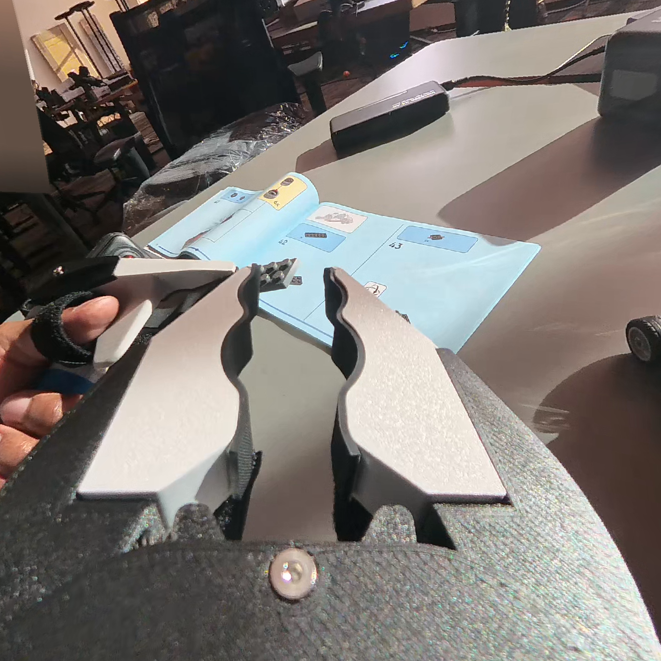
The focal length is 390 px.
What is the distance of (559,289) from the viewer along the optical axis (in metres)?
0.220

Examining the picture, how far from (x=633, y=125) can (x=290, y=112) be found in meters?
0.958

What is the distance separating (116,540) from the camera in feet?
0.184

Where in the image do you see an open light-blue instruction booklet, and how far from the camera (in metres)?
(408,260), 0.273 metres

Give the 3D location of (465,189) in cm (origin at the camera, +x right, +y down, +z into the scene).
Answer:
(10.5, -11.4, 31.2)

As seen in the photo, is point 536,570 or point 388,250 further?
point 388,250

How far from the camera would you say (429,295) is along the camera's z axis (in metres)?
0.245

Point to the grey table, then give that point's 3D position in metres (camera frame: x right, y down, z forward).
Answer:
(583,195), at (0.163, -0.091, 0.266)

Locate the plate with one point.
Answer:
(277, 271)

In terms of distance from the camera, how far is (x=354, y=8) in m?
1.032

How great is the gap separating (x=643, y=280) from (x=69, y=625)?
256 millimetres

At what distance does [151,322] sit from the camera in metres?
0.220

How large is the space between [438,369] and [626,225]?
0.709ft

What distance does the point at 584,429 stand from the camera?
0.560ft

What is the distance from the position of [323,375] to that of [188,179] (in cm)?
82.8

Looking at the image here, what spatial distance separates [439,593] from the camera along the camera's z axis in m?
0.053

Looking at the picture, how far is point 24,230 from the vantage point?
357.6 centimetres

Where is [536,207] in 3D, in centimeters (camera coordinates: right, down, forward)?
(13.7, -8.5, 27.2)
